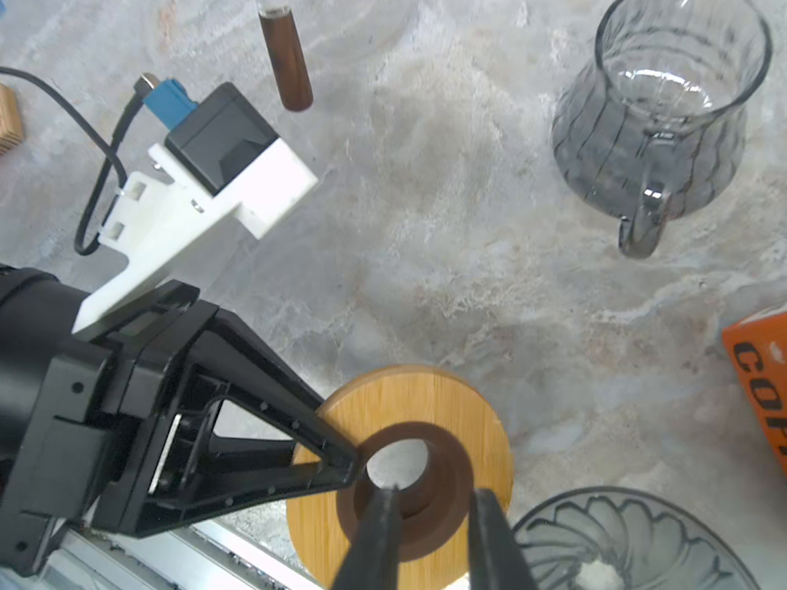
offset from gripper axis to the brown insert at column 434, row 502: right 2 mm and down 113 mm
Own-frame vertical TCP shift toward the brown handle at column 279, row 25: up
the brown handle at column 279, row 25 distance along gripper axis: 259 mm
